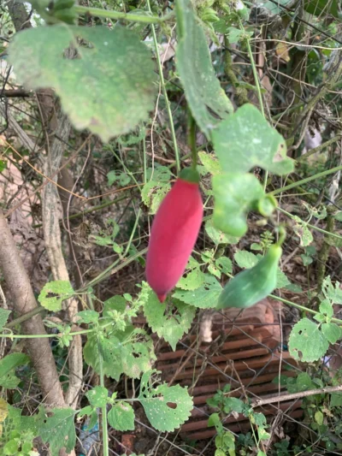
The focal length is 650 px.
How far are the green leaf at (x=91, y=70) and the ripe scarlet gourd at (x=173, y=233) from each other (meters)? 0.080 m
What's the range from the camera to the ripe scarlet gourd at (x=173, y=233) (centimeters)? 29.6 cm
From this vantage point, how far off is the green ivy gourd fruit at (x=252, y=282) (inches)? 11.6 in
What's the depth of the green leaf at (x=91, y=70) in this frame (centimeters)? 28.1 cm
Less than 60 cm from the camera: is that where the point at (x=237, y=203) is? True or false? true
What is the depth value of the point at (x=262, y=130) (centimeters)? 28.6 cm
